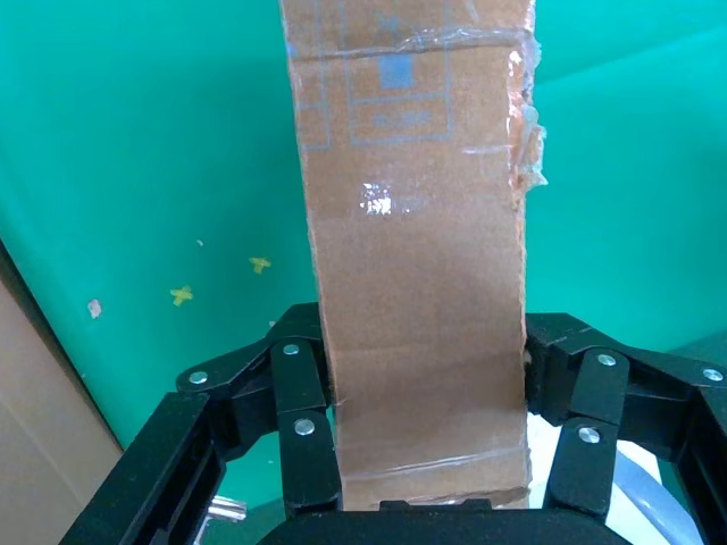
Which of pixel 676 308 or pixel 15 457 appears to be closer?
pixel 15 457

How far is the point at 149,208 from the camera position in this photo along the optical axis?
375mm

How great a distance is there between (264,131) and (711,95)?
1.219 ft

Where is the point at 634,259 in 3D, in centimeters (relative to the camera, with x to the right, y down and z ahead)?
(25.1, -1.2, 44.9)

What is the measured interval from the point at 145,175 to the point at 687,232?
18.51 inches

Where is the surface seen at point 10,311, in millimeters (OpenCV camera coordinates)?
(-272, 30, 384)

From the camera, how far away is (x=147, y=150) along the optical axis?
0.36 metres

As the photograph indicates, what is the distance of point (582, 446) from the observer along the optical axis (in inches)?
3.45

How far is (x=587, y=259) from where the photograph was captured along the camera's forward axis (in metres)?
0.44

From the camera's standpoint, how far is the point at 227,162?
0.37m

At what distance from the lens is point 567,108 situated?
15.31 inches

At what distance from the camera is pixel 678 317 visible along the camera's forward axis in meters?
0.48

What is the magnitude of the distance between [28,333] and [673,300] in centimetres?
57.5

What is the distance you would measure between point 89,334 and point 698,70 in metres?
0.54

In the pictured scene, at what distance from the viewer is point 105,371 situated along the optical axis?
42.0 centimetres

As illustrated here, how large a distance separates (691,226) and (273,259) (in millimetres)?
381

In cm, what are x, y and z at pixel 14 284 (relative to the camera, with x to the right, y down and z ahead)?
(-27.8, 1.0, 39.7)

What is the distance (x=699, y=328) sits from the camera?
49.5 centimetres

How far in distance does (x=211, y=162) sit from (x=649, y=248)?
389mm

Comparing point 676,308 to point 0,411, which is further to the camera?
point 676,308
